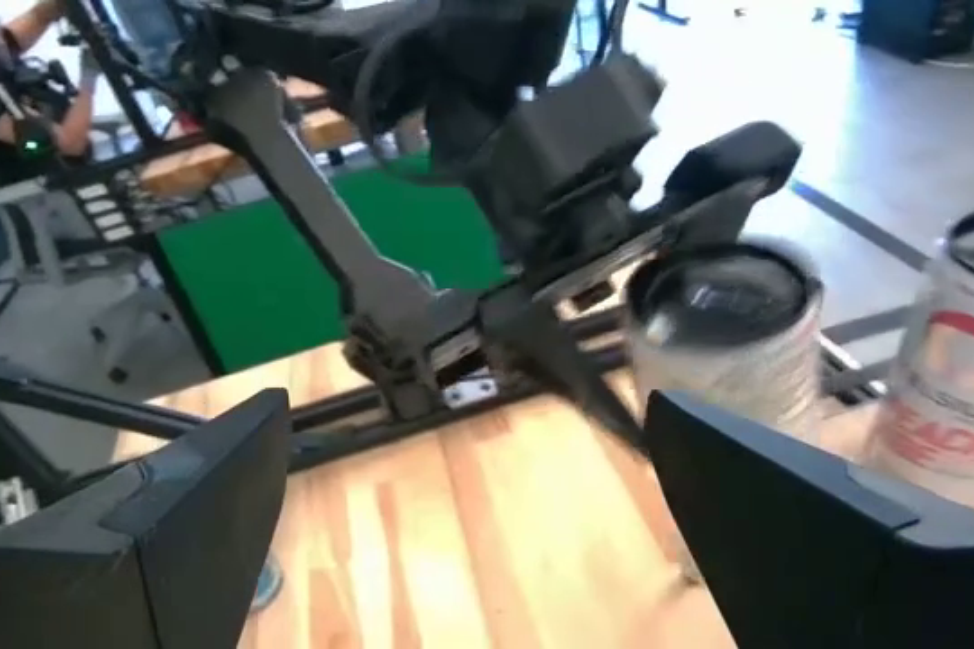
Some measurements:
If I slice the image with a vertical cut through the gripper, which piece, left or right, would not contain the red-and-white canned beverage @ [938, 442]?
left
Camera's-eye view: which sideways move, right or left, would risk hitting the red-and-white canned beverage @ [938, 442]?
right
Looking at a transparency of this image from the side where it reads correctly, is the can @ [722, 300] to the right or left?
right
